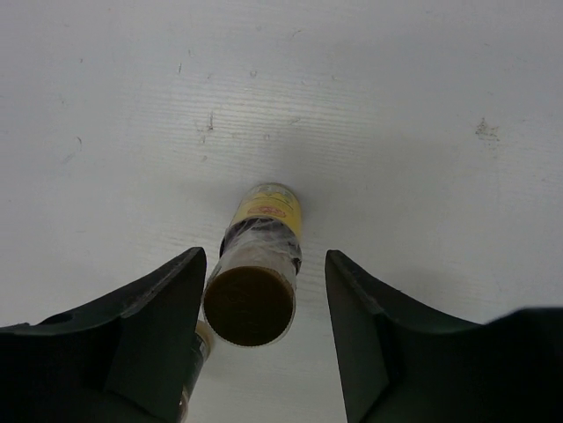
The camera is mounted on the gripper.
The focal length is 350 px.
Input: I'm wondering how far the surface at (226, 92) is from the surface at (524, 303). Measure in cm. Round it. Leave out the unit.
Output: 27
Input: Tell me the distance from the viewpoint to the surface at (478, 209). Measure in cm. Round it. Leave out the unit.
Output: 25
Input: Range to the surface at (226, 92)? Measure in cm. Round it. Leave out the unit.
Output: 23
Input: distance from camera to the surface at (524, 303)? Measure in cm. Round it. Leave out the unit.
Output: 26
